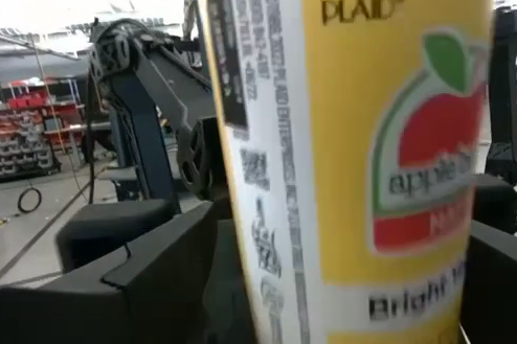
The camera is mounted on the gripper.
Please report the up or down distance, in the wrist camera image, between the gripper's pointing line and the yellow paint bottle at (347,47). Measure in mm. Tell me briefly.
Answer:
Around 54mm up, I think.
